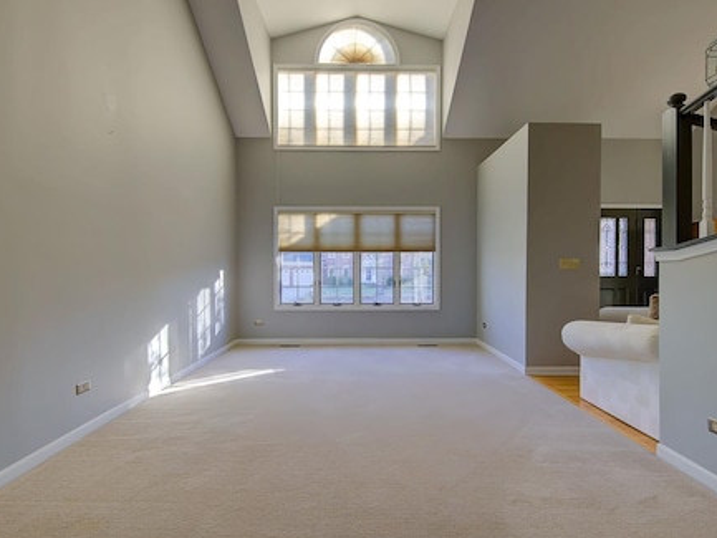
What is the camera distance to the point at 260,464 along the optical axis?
10.0 feet

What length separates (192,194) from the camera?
641 centimetres

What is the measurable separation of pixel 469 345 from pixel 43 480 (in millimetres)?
6502

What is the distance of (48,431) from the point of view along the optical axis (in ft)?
10.7

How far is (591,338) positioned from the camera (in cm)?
404

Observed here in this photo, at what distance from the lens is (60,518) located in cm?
238

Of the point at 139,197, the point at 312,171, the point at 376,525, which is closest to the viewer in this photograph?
the point at 376,525

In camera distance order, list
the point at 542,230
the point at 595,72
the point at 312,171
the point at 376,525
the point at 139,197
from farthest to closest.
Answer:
the point at 312,171
the point at 595,72
the point at 542,230
the point at 139,197
the point at 376,525

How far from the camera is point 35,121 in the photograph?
3.26 metres

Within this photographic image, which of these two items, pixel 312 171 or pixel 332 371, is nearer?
pixel 332 371

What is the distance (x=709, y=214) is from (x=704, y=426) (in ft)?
3.52

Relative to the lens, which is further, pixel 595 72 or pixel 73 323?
pixel 595 72

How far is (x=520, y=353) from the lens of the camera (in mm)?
6204

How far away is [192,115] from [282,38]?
2.99m

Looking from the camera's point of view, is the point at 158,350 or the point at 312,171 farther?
the point at 312,171

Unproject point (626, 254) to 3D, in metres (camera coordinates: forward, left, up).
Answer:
(8.84, -4.28, 0.23)

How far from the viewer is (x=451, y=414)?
4160 millimetres

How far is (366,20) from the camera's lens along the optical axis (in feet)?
28.7

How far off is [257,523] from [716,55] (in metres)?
7.20

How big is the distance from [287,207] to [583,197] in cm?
443

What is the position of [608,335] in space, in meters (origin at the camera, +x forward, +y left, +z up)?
(3.83, -1.74, -0.46)

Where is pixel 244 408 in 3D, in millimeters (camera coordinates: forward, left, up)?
(4446, 908, -1115)

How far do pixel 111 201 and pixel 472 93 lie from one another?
17.2 ft
